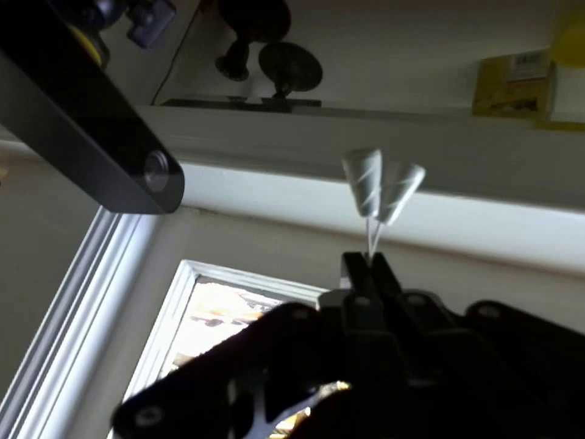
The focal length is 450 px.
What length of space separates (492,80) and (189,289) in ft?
1.267

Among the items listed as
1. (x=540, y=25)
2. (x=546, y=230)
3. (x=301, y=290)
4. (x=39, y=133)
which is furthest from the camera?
(x=540, y=25)

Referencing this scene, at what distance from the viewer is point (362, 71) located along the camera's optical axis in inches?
21.76

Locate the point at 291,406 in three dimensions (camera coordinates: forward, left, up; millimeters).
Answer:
(118, 0, -50)

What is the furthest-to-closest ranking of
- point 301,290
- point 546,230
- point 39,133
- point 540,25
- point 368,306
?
point 540,25
point 301,290
point 546,230
point 39,133
point 368,306

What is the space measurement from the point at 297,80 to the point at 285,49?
0.045m

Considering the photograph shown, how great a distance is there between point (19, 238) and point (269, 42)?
344 millimetres

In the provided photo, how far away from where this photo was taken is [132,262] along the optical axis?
1.191 feet

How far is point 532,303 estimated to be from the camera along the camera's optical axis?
0.299 metres

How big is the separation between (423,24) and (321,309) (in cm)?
43.9

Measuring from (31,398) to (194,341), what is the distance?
12.2cm

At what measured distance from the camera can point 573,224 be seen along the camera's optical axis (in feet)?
0.797

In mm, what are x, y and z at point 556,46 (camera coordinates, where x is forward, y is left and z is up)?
(443, -258, 169)

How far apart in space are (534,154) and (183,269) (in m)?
0.267

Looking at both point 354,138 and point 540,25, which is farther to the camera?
point 540,25

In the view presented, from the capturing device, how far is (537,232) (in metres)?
0.261

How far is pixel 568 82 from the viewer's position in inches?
18.64

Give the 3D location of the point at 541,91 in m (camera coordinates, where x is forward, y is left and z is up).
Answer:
(0.457, -0.251, 0.129)

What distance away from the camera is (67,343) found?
1.104ft

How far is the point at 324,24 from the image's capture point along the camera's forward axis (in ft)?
1.695

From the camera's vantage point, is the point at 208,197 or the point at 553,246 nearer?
the point at 553,246

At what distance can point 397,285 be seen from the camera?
0.466 ft
